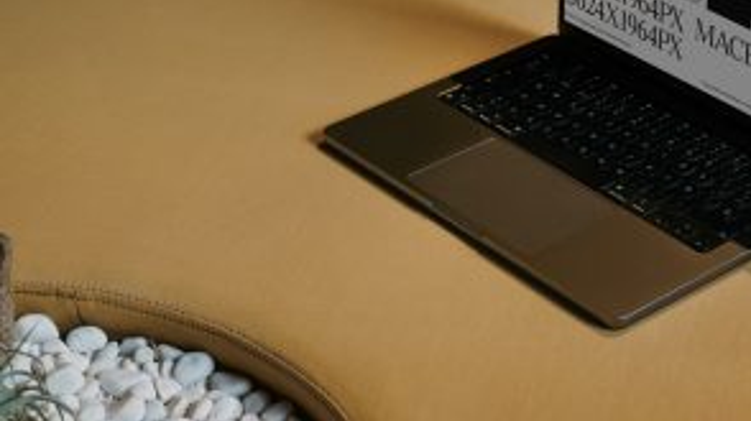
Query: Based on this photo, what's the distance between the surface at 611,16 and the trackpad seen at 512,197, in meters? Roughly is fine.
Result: 0.2 meters
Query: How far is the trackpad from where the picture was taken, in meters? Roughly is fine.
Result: 2.1 meters
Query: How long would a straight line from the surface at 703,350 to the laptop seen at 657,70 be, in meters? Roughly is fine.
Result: 0.3 meters
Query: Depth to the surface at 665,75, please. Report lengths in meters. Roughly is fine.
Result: 2.1 meters
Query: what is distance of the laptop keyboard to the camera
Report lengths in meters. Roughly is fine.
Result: 2.1 meters
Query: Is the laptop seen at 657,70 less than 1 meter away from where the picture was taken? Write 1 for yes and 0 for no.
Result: 0
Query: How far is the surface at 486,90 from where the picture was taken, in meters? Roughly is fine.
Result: 2.2 meters
